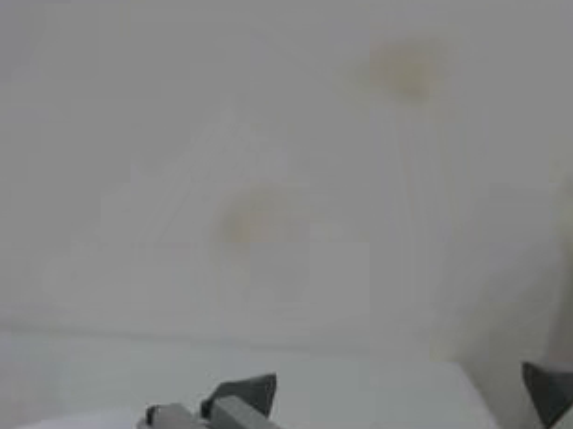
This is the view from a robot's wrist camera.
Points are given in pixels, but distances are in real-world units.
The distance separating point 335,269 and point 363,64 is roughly 224 mm.
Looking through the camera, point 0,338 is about 666 mm away.
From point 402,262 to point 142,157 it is 300 mm.
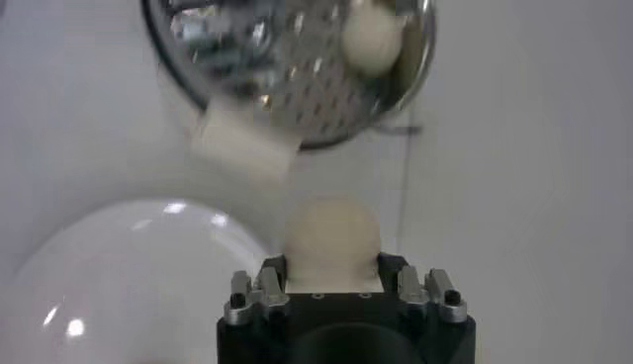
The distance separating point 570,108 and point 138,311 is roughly 798 mm.
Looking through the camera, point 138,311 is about 399 mm away.
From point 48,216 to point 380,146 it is 474 mm.
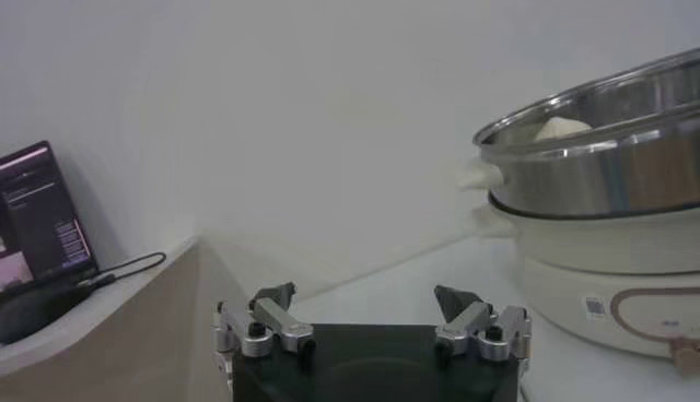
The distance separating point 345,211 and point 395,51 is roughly 299 mm.
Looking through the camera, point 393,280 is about 643 mm away.
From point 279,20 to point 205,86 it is 175 mm.
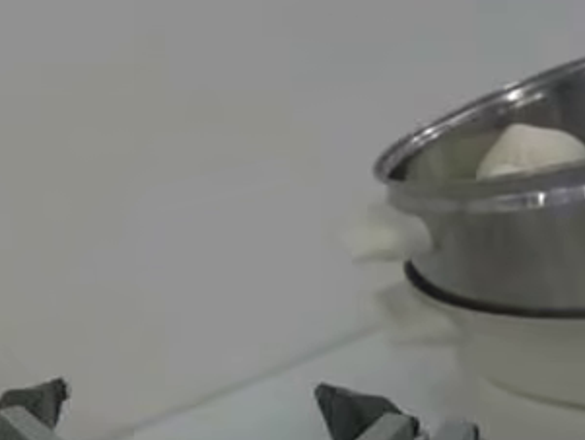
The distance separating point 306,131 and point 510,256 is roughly 350 mm.
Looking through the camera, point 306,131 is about 668 mm away.
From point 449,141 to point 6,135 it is 412 mm.
